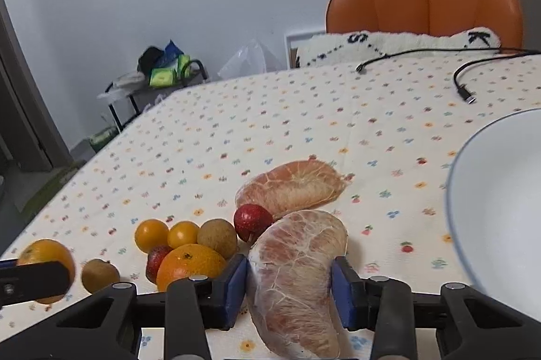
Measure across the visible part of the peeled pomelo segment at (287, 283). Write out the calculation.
True span ≈ 2.9 cm
Opposite edges: (248, 281), (329, 286)
Apparent span = sqrt((329 - 248)^2 + (286 - 281)^2) = 81 px
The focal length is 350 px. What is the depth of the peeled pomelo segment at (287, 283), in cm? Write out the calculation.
Distance = focal length * true span / apparent span = 350 * 2.9 / 81 = 12.5 cm
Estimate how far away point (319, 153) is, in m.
0.29
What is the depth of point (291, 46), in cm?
167.0
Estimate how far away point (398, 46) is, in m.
0.70
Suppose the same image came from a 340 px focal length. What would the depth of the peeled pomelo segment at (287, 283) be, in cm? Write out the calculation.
Distance = focal length * true span / apparent span = 340 * 2.9 / 81 = 12.2 cm
